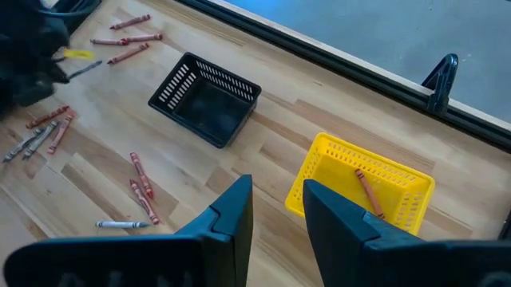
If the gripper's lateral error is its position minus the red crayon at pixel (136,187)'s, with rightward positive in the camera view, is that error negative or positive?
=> positive
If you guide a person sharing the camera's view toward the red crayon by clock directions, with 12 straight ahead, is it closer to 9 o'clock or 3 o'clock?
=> 9 o'clock
